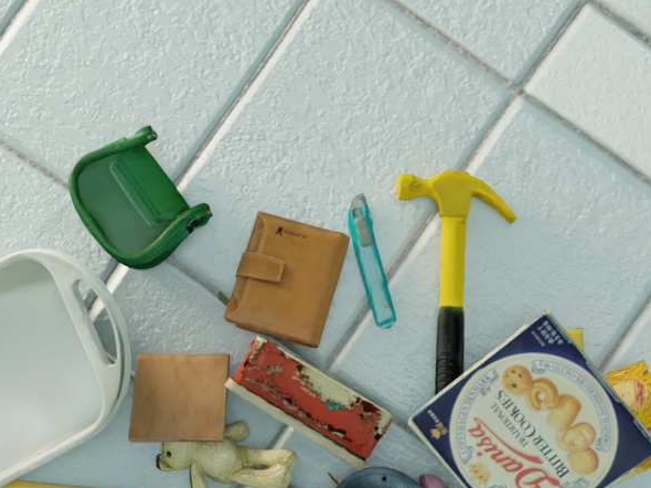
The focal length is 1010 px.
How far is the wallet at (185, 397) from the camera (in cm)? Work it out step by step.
Edges: (132, 397), (226, 397)
Real span across the line of sight ≈ 10.0 cm
Apparent span = 226 − 132 = 94 px
Distance from the camera = focal length × real span / apparent span = 1010 × 10.0 / 94 = 107.4 cm
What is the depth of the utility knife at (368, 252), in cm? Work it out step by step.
Edges: (353, 197), (386, 328)
Real span across the line of sight ≈ 14.7 cm
Apparent span = √((386 − 353)² + (328 − 197)²) = 135 px
Distance from the camera = focal length × real span / apparent span = 1010 × 14.7 / 135 = 110.0 cm
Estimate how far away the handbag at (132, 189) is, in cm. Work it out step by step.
Edges: (88, 152), (164, 260)
Real span across the line of sight ≈ 14.1 cm
Apparent span = √((164 − 88)² + (260 − 152)²) = 132 px
Distance from the camera = focal length × real span / apparent span = 1010 × 14.1 / 132 = 107.9 cm
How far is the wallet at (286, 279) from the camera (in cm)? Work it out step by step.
Edges: (301, 223), (270, 337)
Real span across the line of sight ≈ 12.7 cm
Apparent span = √((301 − 270)² + (337 − 223)²) = 118 px
Distance from the camera = focal length × real span / apparent span = 1010 × 12.7 / 118 = 108.7 cm
